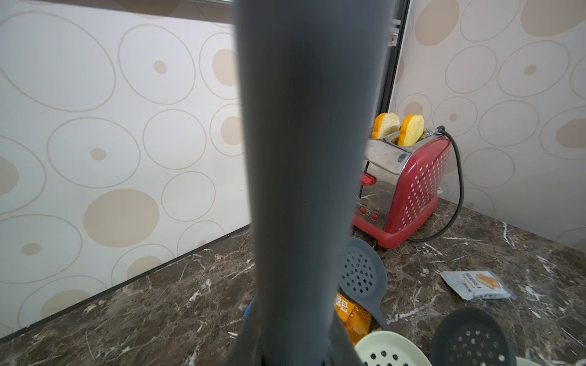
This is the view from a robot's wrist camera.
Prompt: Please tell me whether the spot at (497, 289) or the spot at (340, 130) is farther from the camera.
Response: The spot at (497, 289).

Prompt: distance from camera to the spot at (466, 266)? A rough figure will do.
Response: ~16 in.

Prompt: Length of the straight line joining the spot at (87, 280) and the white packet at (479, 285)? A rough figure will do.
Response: ~26 in.

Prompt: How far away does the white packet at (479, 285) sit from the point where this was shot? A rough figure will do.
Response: ~13 in.

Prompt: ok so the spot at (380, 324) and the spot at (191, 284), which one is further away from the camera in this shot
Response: The spot at (191, 284).

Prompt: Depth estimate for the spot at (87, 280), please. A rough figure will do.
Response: ~14 in.

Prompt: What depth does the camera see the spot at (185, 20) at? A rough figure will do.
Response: ~13 in.

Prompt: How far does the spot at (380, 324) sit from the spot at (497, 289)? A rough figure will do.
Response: ~8 in.

